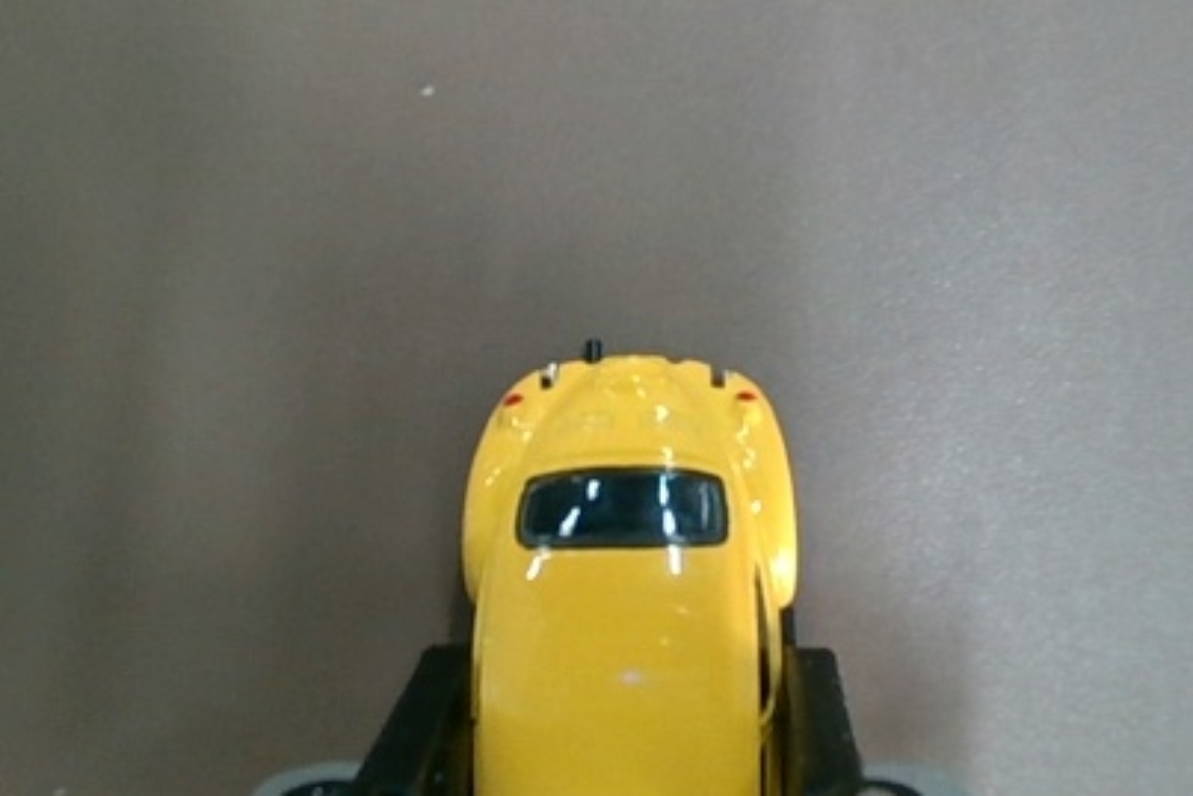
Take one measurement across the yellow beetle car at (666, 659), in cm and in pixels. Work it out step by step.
Physical size ≈ 3.7 cm
Edges: (474, 658), (779, 660)
Size in the image = √((779 - 474)² + (660 - 658)²) = 305 px
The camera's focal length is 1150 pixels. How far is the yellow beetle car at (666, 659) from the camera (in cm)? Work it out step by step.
Distance = focal length · physical size / size in the image = 1150 · 3.7 / 305 = 14.0 cm
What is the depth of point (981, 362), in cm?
17.4
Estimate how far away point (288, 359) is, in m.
0.18
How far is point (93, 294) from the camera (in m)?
0.18
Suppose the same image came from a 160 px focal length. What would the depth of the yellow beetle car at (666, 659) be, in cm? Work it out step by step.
Distance = focal length · physical size / size in the image = 160 · 3.7 / 305 = 1.9 cm
